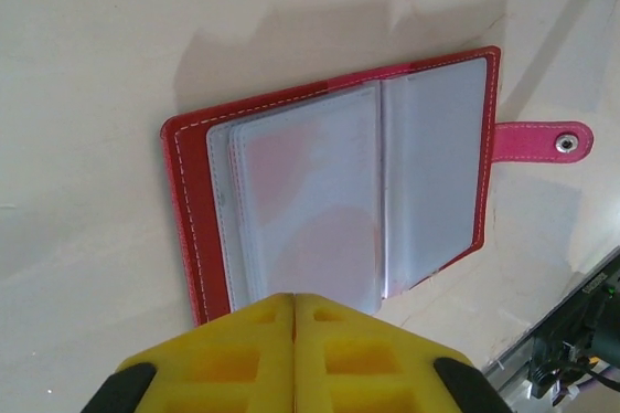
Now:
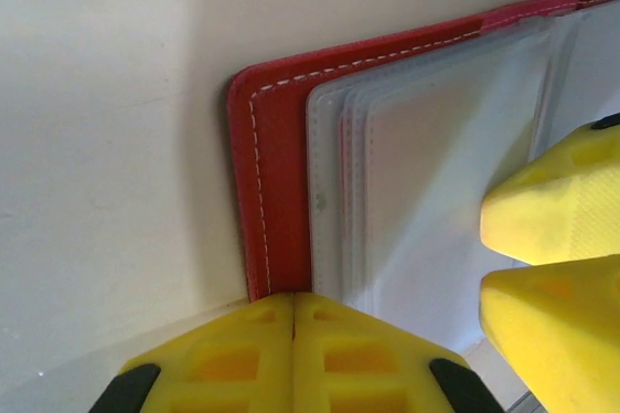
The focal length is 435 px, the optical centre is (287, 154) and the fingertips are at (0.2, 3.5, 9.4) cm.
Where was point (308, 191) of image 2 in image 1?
[213, 193]
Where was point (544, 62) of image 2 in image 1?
[375, 107]
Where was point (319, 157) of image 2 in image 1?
[216, 170]
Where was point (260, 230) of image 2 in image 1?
[189, 222]
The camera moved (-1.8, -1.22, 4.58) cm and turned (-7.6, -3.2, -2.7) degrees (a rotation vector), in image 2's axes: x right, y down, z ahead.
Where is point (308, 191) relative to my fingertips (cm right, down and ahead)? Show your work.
Same point in image 1: (213, 193)
Lens distortion: small
Without the rotation = (213, 193) rotated by (7.6, 3.2, 2.7) degrees = (238, 132)
Disparity in x = 238 - 308 = -70 px
Pixels from centre = 238 - 287 = -49 px
Depth = (focal length * move right - pixels from centre * move ahead) / disparity = (435 * (-1.8) - (-49) * 4.58) / (-70) = (-783 - (-224.42)) / (-70) = -558.58 / (-70) = 8.0 cm
Right of the camera = (x - centre x) * depth / focal length = (308 - 287) * 8.0 / 435 = 0.4 cm
Down from the camera = (y - centre y) * depth / focal length = (191 - 154) * 8.0 / 435 = 0.7 cm
From the fingertips = (right, down, depth) - fingertips = (0.4, 0.7, 8.0) - (0.2, 3.5, 9.4) = (0.2, -2.8, -1.4) cm
Is that point where the fingertips would close? no
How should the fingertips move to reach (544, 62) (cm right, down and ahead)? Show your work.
Same point in image 1: (375, 107)
Lens distortion: small
Without the rotation = (375, 107) rotated by (7.6, 3.2, 2.7) degrees = (407, 51)
Disparity in x = 407 - 544 = -137 px
Pixels from centre = 407 - 287 = 120 px
Depth = (focal length * move right - pixels from centre * move ahead) / disparity = (435 * (-1.8) - 120 * 4.58) / (-137) = (-783 - 549.6) / (-137) = -1332.6 / (-137) = 9.7 cm
Right of the camera = (x - centre x) * depth / focal length = (544 - 287) * 9.7 / 435 = 5.7 cm
Down from the camera = (y - centre y) * depth / focal length = (62 - 154) * 9.7 / 435 = -2.1 cm
From the fingertips = (right, down, depth) - fingertips = (5.7, -2.1, 9.7) - (0.2, 3.5, 9.4) = (5.5, -5.6, 0.3) cm
Is that point where the fingertips would close? no
